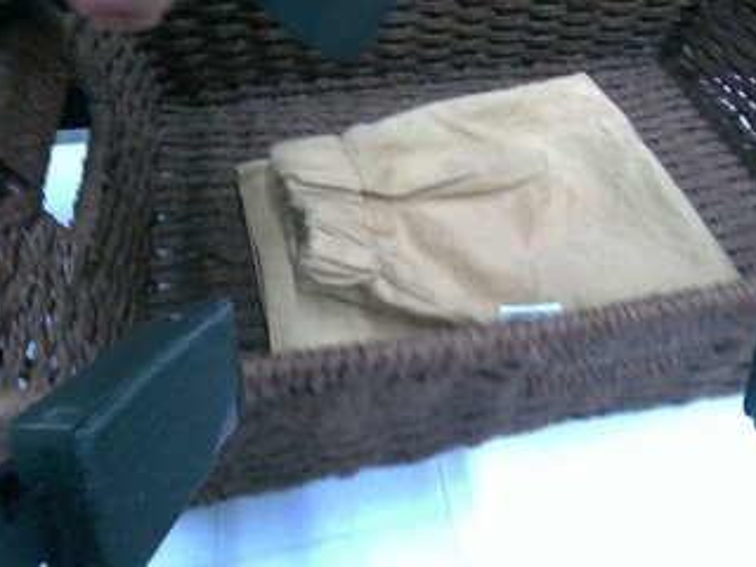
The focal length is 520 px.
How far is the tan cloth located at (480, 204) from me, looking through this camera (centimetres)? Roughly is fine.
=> 27 cm
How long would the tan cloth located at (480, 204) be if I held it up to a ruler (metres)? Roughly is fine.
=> 0.22 m
